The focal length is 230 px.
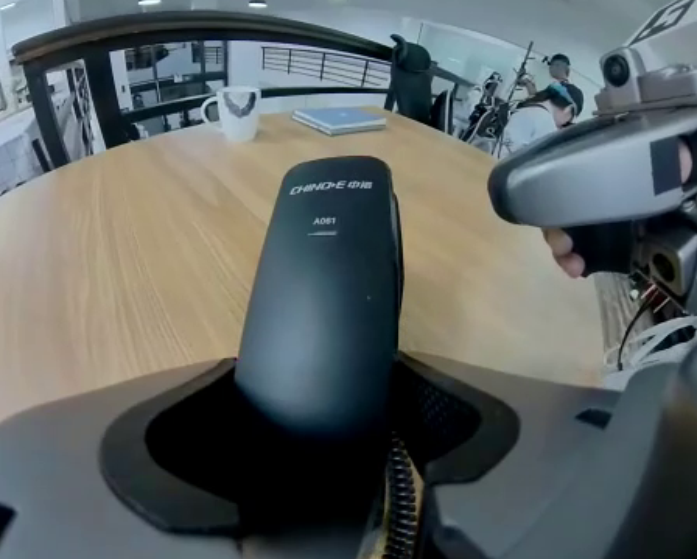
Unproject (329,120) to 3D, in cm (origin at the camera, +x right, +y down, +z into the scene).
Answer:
(-3.4, -36.2, 46.4)

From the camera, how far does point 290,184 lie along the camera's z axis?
107mm

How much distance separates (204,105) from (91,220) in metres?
0.28

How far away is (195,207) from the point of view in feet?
0.72

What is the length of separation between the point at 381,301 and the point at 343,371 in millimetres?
30

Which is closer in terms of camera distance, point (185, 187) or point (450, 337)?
point (450, 337)

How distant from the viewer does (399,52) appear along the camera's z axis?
0.78 m

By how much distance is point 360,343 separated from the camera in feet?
0.29

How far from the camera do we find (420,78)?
91.8 centimetres

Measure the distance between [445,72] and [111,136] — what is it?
2.27m

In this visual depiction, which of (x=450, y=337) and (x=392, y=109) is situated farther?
(x=392, y=109)

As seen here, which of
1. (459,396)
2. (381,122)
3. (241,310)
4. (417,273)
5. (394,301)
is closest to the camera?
(459,396)

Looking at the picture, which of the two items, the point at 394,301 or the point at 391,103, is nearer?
the point at 394,301

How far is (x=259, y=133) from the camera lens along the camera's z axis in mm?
393

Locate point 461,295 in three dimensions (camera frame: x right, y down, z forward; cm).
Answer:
(11.3, 1.7, 23.3)

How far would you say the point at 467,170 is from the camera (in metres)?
0.50

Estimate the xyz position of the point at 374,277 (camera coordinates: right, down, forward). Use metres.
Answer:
(0.010, -0.001, 0.095)

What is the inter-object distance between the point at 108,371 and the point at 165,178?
26.3cm

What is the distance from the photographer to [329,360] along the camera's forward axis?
84 millimetres

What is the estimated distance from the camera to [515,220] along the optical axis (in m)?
0.08

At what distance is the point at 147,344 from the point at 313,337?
0.13 meters

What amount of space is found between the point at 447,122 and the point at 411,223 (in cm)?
106.2

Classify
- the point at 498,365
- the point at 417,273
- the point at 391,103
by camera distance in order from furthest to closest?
the point at 391,103 → the point at 417,273 → the point at 498,365
